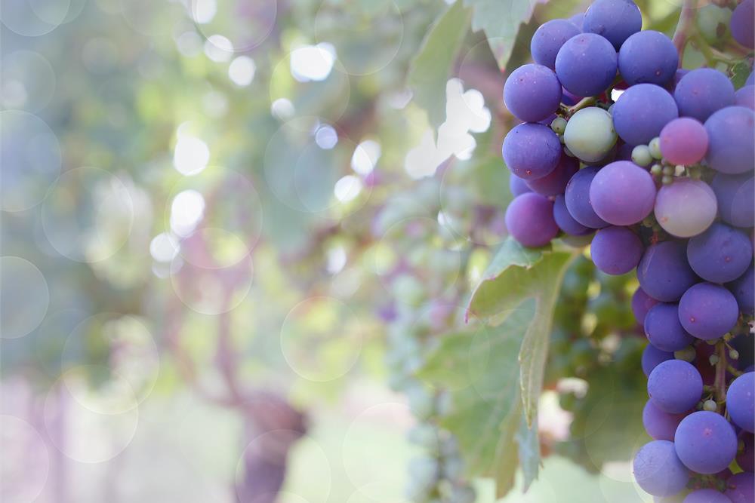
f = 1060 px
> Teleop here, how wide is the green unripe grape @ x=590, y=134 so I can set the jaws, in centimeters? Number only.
1.2
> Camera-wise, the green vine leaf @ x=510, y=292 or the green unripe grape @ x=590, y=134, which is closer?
green unripe grape
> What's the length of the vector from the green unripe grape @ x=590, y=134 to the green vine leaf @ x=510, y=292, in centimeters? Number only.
6.2
